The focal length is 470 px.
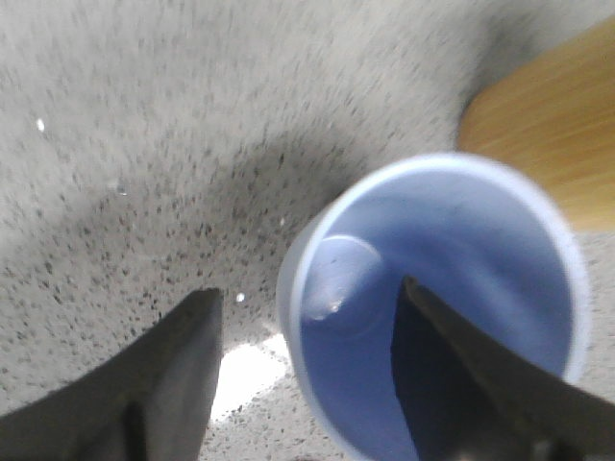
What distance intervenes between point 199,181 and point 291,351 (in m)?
0.113

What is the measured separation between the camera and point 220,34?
21.2 centimetres

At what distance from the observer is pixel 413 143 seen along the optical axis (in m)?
0.231

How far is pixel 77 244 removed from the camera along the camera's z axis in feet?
0.635

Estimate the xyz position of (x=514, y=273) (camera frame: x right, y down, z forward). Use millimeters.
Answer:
(62, 19, 143)

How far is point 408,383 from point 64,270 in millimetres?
149

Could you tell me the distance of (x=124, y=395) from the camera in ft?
0.234

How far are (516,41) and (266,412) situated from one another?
22.0cm

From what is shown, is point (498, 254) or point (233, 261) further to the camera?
point (233, 261)

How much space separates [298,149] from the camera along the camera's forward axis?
0.713 feet

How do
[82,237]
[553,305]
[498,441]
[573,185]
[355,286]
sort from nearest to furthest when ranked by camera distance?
[498,441], [553,305], [573,185], [82,237], [355,286]

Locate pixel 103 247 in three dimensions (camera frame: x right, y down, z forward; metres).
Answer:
(-0.085, 0.016, 0.196)

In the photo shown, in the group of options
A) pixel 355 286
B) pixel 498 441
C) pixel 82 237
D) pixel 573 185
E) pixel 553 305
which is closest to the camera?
pixel 498 441

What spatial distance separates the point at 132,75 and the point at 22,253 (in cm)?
8.5

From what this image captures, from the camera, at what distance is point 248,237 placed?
209 millimetres

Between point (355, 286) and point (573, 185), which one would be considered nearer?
point (573, 185)

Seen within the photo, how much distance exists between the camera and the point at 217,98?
0.210m

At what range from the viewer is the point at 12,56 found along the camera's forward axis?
0.192 meters

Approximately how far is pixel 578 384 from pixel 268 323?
6.44 inches

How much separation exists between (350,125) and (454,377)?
15.6 centimetres

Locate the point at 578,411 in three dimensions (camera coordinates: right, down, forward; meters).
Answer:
(0.038, 0.028, 0.067)

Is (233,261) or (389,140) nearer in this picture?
(233,261)

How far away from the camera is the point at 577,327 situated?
0.412ft
